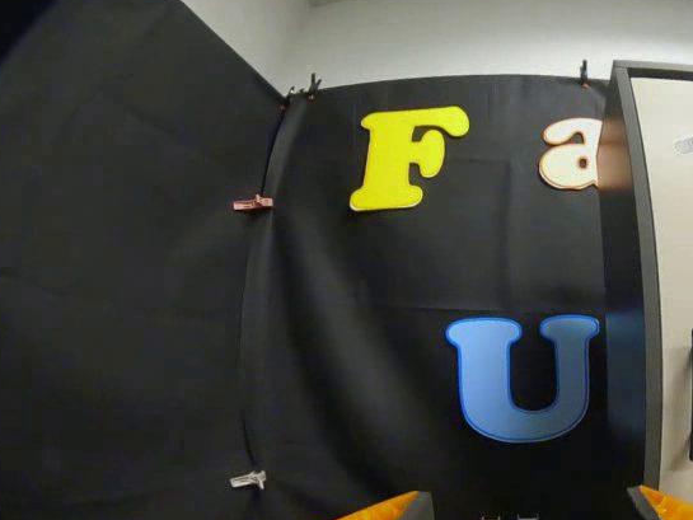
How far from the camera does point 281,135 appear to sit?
44.71 inches

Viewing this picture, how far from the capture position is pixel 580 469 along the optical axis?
2.088ft

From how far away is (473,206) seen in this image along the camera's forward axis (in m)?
0.898

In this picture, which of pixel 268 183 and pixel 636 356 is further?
pixel 268 183

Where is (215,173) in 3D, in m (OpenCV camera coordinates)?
(-0.332, -0.229, 0.928)

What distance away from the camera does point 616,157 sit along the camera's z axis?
0.431m

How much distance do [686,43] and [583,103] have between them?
514 millimetres

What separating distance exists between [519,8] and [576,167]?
0.766 meters

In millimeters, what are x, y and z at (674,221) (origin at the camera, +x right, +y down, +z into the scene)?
(314, -54, 303)

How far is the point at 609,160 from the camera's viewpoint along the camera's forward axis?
1.576 ft

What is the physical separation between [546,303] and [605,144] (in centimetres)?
40.7

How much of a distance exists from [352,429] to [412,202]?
0.608 m

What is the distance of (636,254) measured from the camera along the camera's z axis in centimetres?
33.7

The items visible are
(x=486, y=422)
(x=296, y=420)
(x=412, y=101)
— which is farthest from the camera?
(x=412, y=101)

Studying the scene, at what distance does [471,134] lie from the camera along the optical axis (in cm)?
96.2

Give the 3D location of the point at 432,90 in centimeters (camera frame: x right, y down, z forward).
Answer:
(19.5, -54.2, 104.8)

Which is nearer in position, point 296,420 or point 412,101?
point 296,420

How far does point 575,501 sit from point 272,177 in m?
1.162

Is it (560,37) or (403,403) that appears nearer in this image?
(403,403)

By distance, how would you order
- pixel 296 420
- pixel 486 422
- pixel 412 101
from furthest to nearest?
1. pixel 412 101
2. pixel 296 420
3. pixel 486 422

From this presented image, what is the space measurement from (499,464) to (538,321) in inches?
14.57

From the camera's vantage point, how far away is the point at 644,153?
33.7 cm

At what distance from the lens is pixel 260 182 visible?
1080 millimetres
